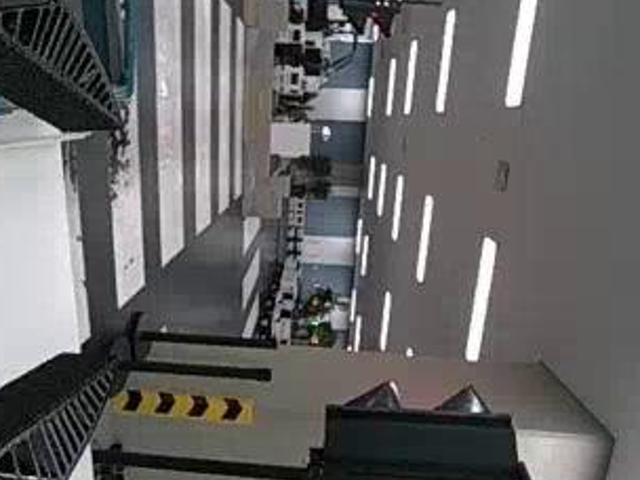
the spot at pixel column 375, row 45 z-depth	1174.5 cm.
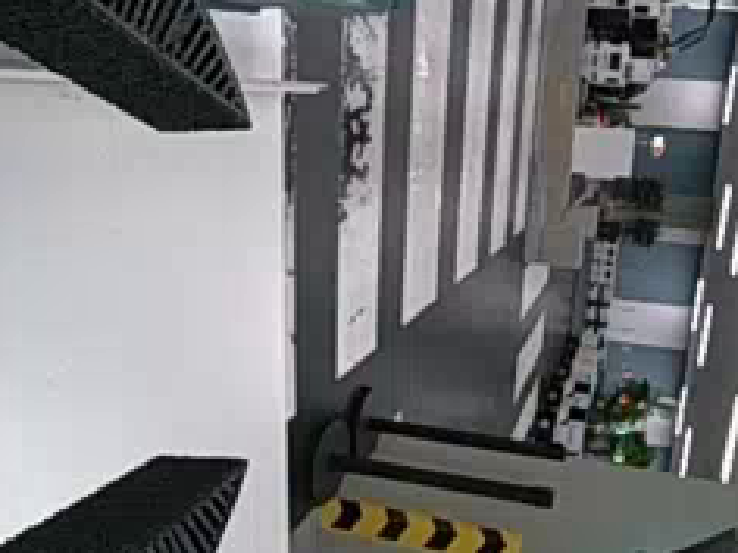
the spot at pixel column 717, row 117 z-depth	1206.8 cm.
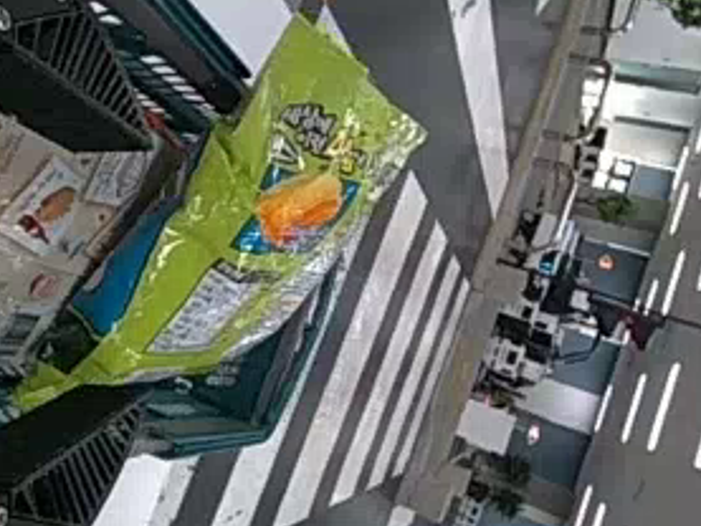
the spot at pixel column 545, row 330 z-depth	925.3 cm.
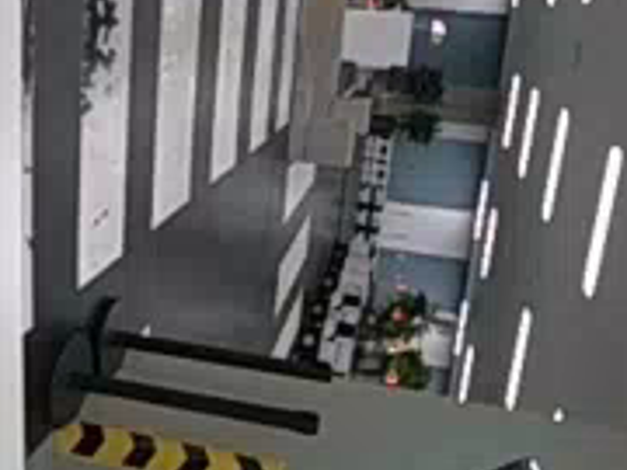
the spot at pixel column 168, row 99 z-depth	323.6 cm.
